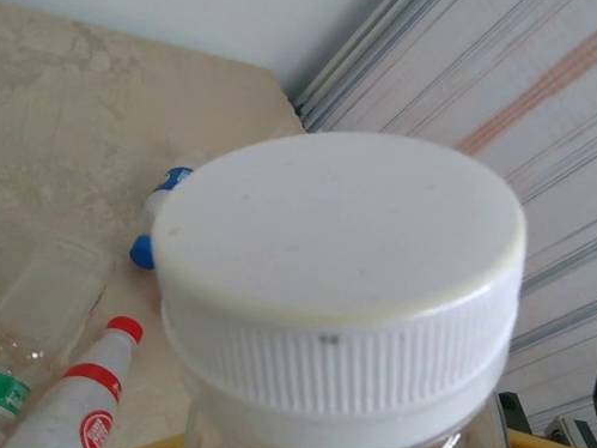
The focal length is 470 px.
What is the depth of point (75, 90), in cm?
51.8
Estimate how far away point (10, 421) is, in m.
0.30
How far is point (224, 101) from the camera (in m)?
0.70
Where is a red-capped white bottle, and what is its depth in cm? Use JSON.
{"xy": [62, 436], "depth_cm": 30.3}
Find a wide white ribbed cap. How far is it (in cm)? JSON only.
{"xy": [339, 268], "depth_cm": 5.6}
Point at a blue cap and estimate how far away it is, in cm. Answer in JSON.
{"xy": [141, 255], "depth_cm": 44.1}
